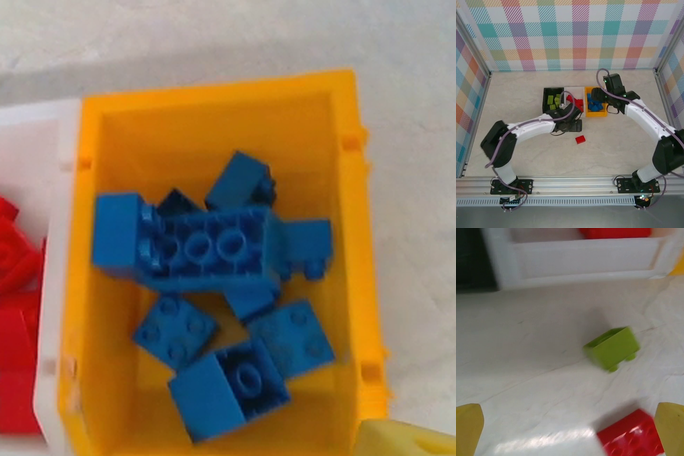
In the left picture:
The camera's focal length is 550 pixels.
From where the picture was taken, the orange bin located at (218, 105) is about 243 mm away.
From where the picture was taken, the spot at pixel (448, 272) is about 283 mm away.
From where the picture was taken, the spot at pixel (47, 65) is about 355 mm away.
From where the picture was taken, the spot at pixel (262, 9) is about 346 mm away.
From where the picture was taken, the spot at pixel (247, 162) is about 278 mm away.
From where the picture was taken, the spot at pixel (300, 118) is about 254 mm away.
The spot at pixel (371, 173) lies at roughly 304 mm from the camera.
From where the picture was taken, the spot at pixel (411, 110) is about 312 mm away.
